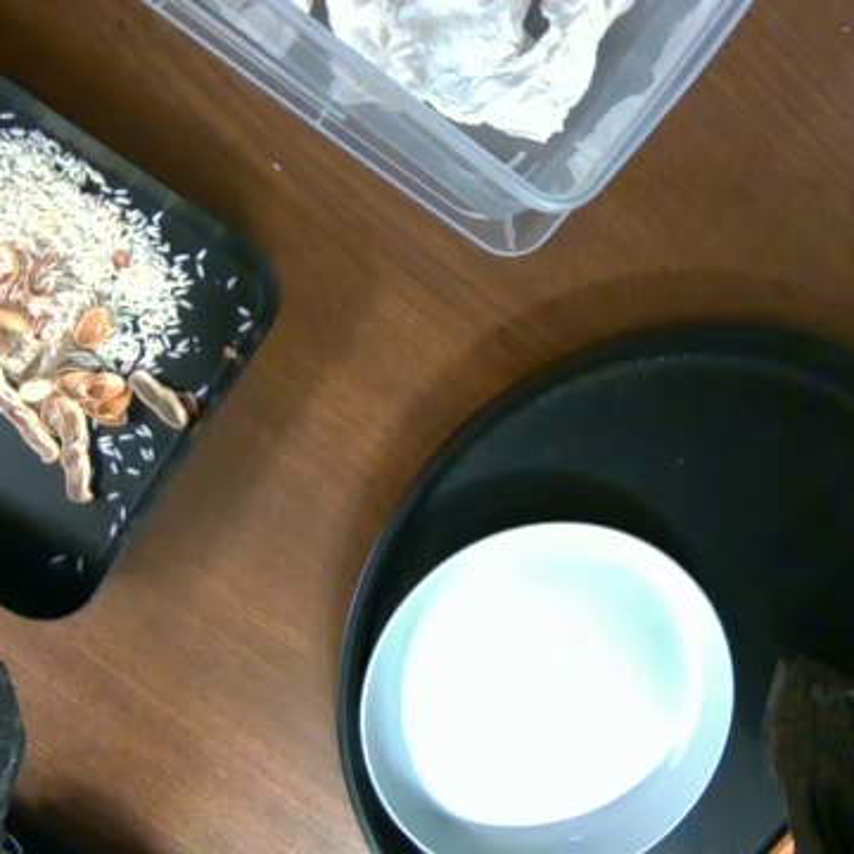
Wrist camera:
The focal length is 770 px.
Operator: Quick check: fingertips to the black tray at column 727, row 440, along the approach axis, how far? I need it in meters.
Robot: 0.277 meters
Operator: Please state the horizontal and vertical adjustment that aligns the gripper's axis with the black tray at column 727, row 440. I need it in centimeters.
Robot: 16.5 centimeters to the right / 10.4 centimeters down
